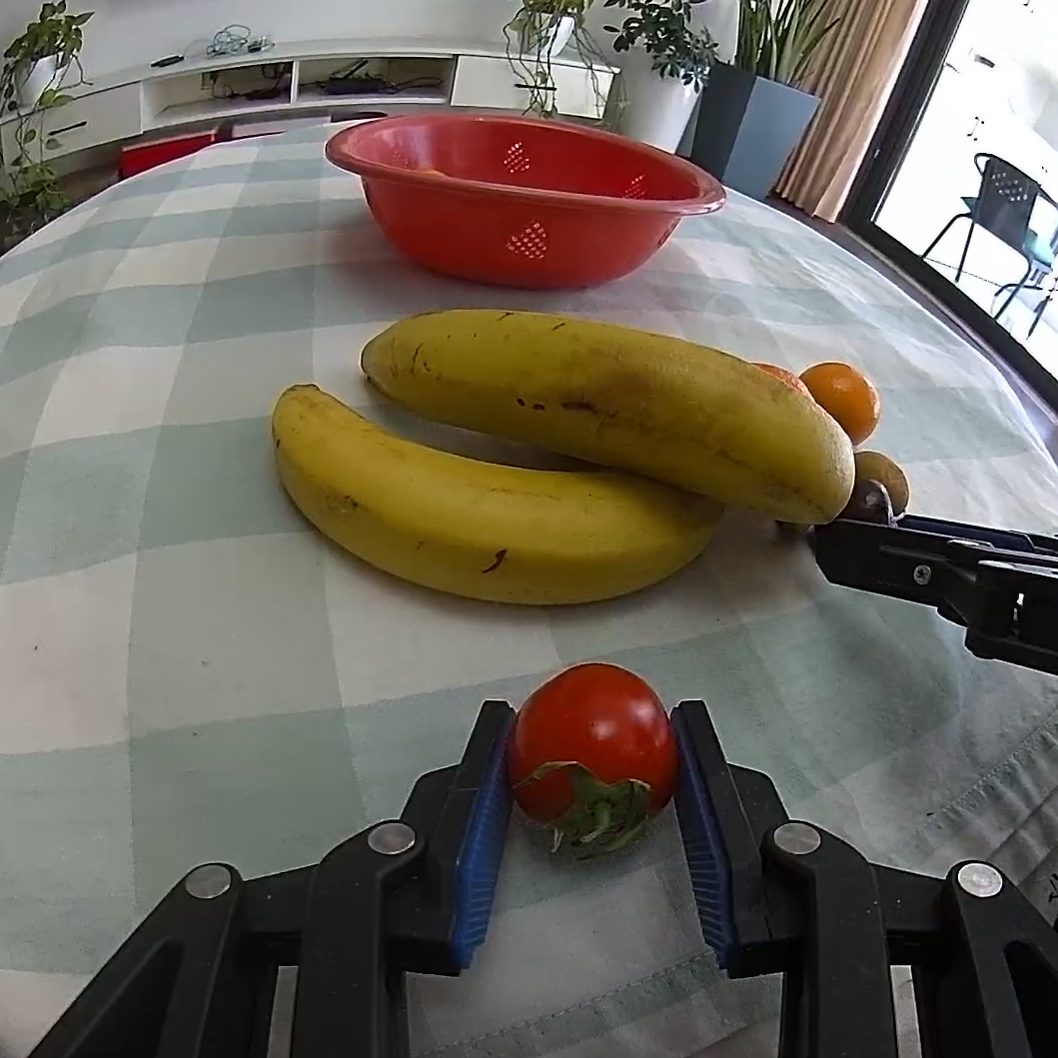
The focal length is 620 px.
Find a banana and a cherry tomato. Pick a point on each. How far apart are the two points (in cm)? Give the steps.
Banana: pixel (679, 413), depth: about 13.7 cm
Cherry tomato: pixel (590, 755), depth: about 9.6 cm
Difference in the image plane: about 6.8 cm
Depth difference = 13.7 - 9.6 = 4.1 cm
Distance = sqrt(difference in the image plane^2 + depth difference^2) = sqrt(6.8^2 + 4.1^2) = 7.9 cm
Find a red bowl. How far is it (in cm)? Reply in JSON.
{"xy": [480, 197], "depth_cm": 19.3}
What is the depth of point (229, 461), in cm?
16.2
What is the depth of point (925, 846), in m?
0.130
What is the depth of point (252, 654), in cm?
12.8
